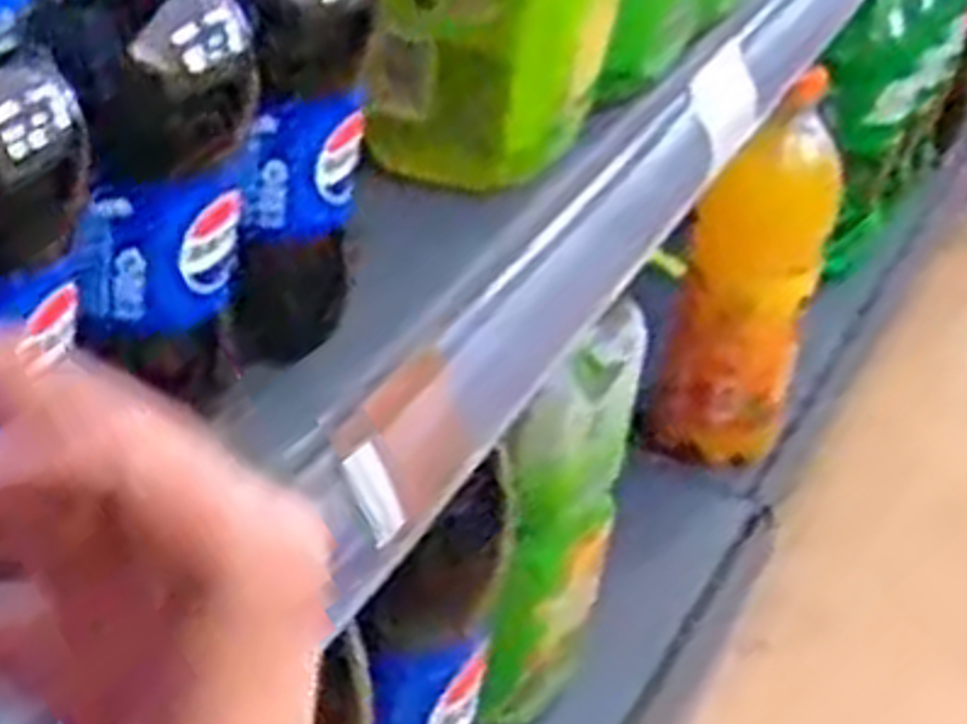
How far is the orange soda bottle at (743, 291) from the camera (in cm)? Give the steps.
Edges: (811, 67), (707, 466)
Actual size ≈ 27.9 cm
Size in pixels = sqrt((811 - 707)^2 + (466 - 67)^2) = 412 px
Focal length ≈ 1770 px
Distance from the camera = focal length * actual size / size in pixels = 1770 * 27.9 / 412 = 119.9 cm
